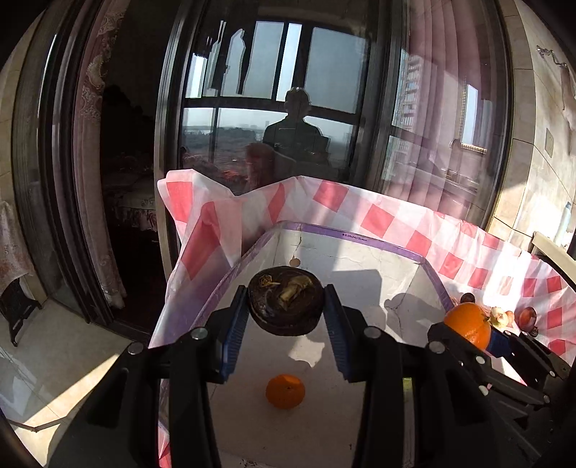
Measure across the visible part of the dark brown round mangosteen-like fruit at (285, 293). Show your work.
True size: about 3.7 cm
Opposite edges: (285, 265), (285, 336)
Size in the image = 336 - 265 = 71 px
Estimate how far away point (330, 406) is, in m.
0.197
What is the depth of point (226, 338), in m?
0.074
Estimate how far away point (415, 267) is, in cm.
31.2
